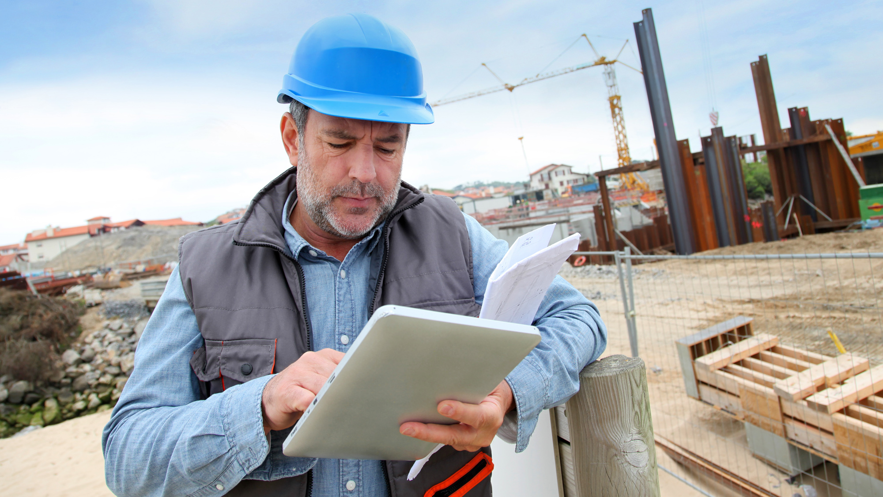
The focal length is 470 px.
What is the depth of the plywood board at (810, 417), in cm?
338.3
